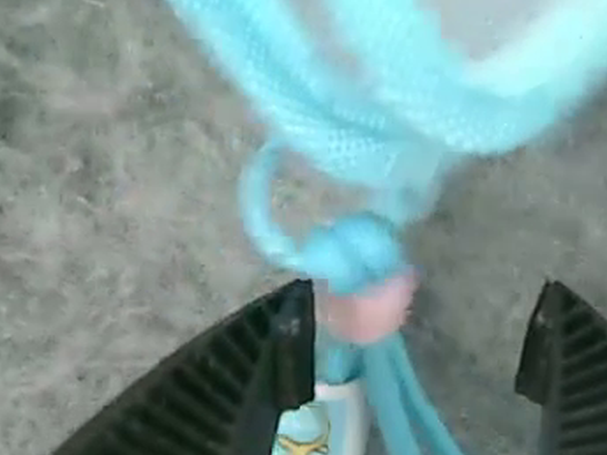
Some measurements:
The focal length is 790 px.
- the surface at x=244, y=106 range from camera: 0.17 m
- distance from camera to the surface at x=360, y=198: 0.17 m
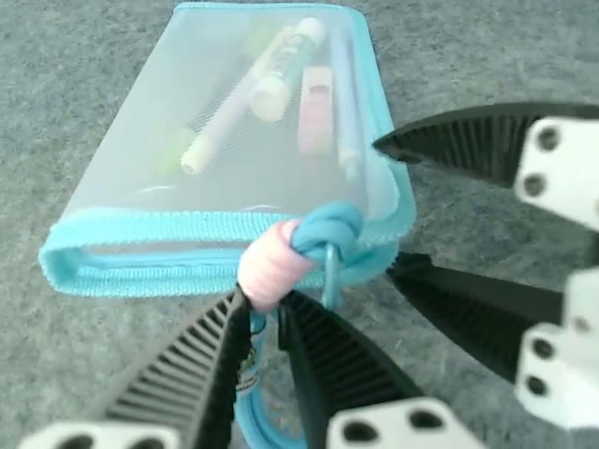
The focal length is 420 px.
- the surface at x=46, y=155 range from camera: 0.26 m
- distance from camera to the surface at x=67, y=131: 0.27 m
